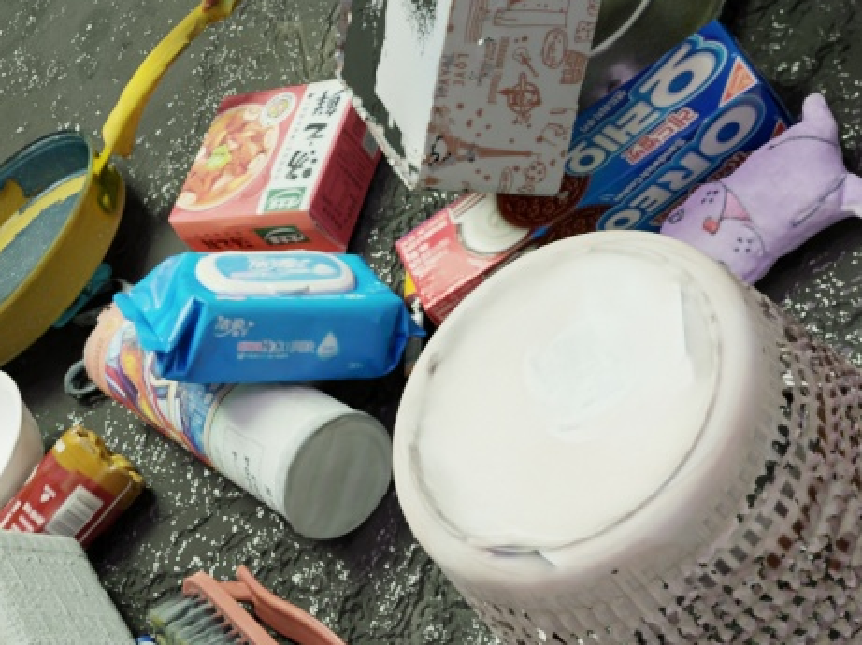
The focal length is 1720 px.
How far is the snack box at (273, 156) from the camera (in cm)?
105.7
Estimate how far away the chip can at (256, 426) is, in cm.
96.5
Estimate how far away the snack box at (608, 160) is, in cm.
89.2
